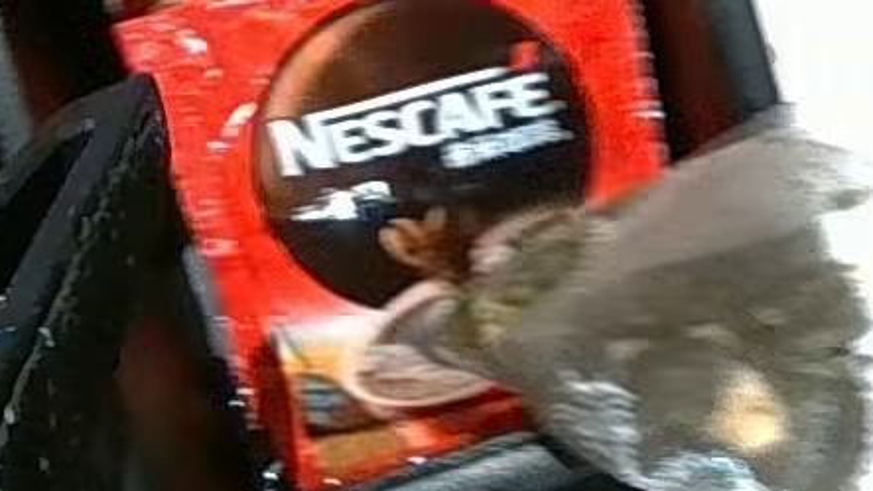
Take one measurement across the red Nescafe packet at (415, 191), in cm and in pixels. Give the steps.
Real size ≈ 6.2 cm
Endpoints: (206, 261), (660, 109)
Apparent size = √((660 − 206)² + (261 − 109)²) = 479 px
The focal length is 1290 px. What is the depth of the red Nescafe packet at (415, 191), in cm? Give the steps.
Depth = focal length × real size ÷ apparent size = 1290 × 6.2 ÷ 479 = 16.7 cm
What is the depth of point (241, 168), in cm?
16.3
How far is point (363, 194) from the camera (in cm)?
16.5
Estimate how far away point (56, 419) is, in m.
0.093
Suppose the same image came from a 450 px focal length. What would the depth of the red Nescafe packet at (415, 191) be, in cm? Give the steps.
Depth = focal length × real size ÷ apparent size = 450 × 6.2 ÷ 479 = 5.8 cm
